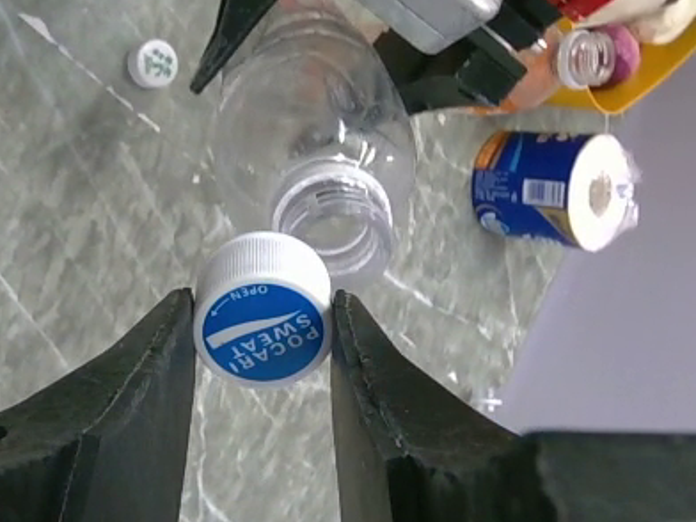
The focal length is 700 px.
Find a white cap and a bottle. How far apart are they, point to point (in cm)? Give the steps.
White cap: pixel (263, 293), depth ≈ 13.2 cm
Bottle: pixel (311, 139), depth ≈ 18.4 cm
Gap across the image ≈ 3.7 cm
Depth gap = 18.4 - 13.2 = 5.2 cm
Straight-line distance = √(gap across the image² + depth gap²) = √(3.7² + 5.2²) = 6.4 cm
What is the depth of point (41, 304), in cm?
42.1
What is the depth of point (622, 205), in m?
0.632
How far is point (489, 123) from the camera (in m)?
0.671
